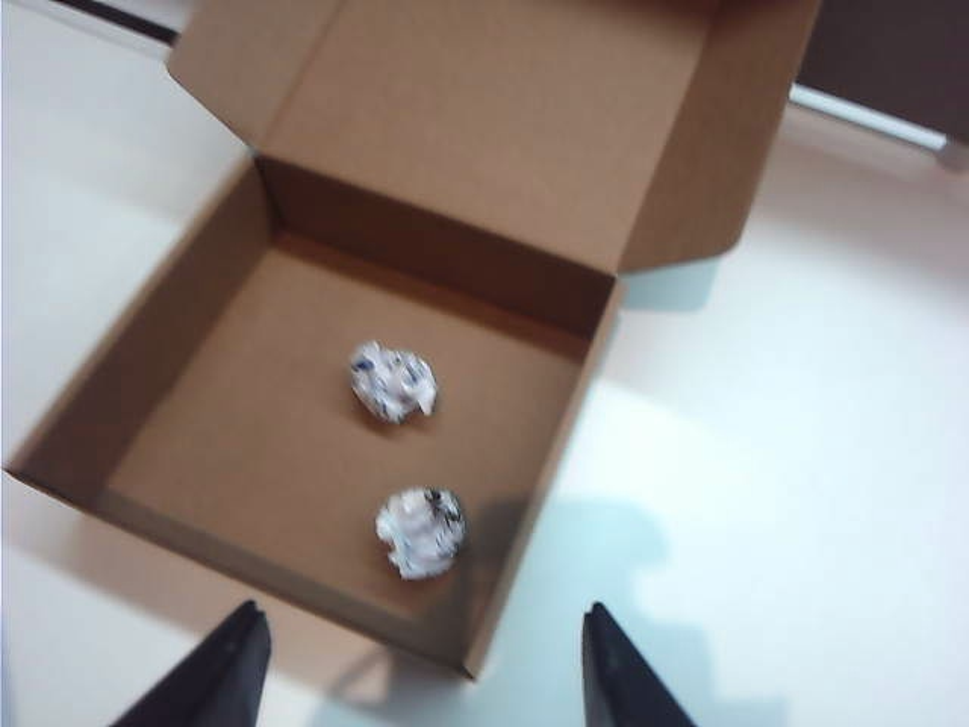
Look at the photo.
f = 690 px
**Question:** What side-to-side motion aligns the claw with the box located at (182, 396) in centimetres?
**Answer:** 15.5 cm left

**Question:** how far ahead of the gripper tips is the box located at (182, 396) along its axis
(Unit: centimetres)
**Answer:** 22.7 cm

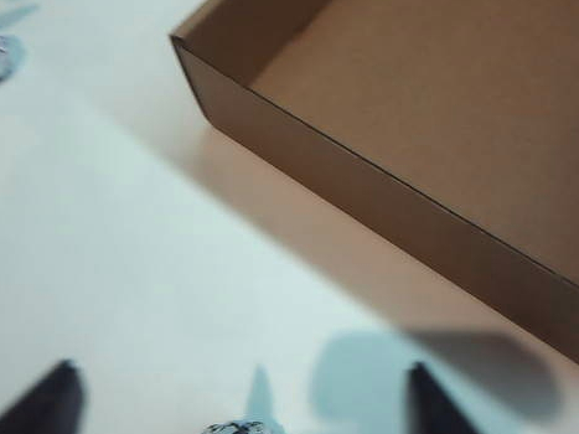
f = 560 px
**Question:** What side-to-side motion aligns the claw with the box located at (392, 202) in centimetres?
**Answer:** 3.9 cm right

**Question:** how far ahead of the gripper tips is the box located at (392, 202) along its axis
(Unit: centimetres)
**Answer:** 10.0 cm

